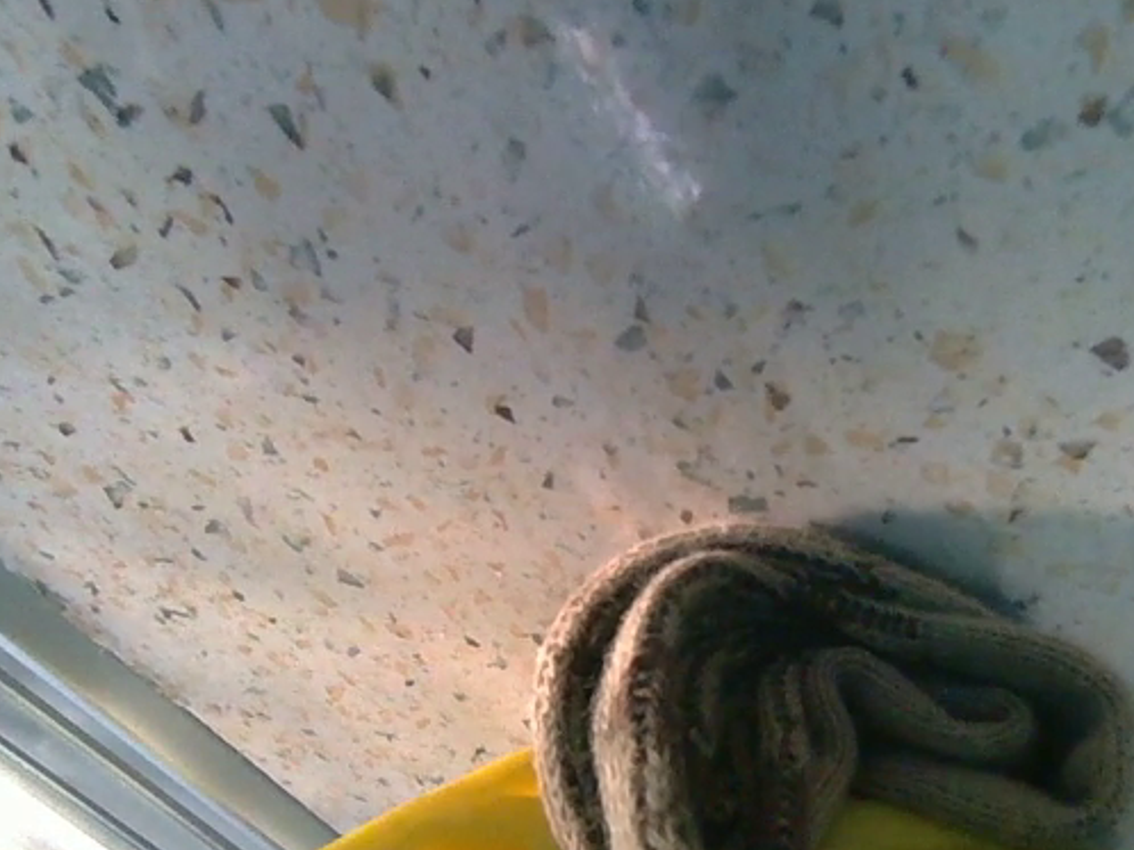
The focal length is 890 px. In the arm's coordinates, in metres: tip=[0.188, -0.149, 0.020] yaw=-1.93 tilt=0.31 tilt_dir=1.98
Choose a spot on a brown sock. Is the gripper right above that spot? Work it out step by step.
Brown sock: at (875, 698)
Going straight down, the gripper lands at: (733, 681)
Offset right in the image ≈ 0.015 m
Offset up in the image ≈ 0.019 m
Image right, in the arm's axes = (cos(yaw), sin(yaw)) = (cos(-1.93), sin(-1.93)) = (-0.352, -0.936)
Image up, in the arm's axes = (-sin(yaw), cos(yaw)) = (0.936, -0.352)
Move = offset right × image right + offset up × image up = 0.015 × (-0.352, -0.936) + 0.019 × (0.936, -0.352) = (0.013, -0.021) m
Goal = tip + move = (0.188, -0.149) + (0.013, -0.021) = (0.201, -0.170) m
Distance to move = √(0.013² + (-0.021)²) = 0.025 m
Lined up (within 0.02 m)? 0.025 ≥ 0.02, so no
